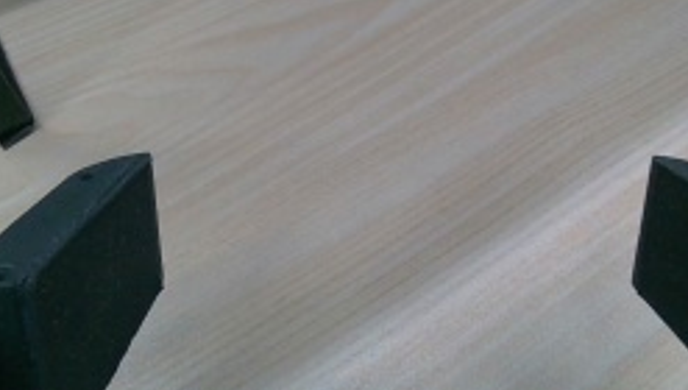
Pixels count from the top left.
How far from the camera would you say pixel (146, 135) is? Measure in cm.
about 20.7 centimetres

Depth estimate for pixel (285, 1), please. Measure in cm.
about 25.6 centimetres

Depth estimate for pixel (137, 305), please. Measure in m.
about 0.094 metres

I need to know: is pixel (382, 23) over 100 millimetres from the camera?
yes

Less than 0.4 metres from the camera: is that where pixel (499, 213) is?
yes

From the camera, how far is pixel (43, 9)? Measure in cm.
about 26.6 centimetres

